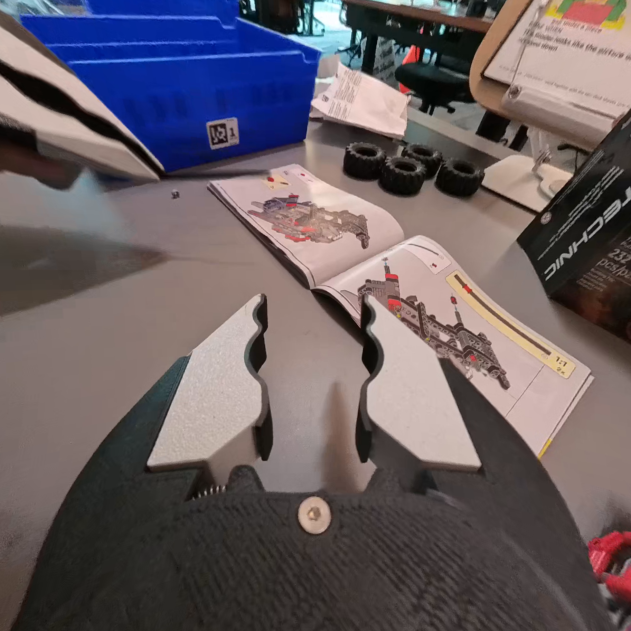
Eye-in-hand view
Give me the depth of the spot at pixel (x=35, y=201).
28.1 centimetres
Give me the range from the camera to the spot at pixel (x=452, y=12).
134.5 centimetres
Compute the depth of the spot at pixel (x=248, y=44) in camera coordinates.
44.7 centimetres
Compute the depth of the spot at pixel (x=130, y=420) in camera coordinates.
7.0 centimetres
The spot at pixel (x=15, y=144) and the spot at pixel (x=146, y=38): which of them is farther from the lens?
the spot at pixel (x=146, y=38)
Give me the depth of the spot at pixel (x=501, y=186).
39.3 centimetres
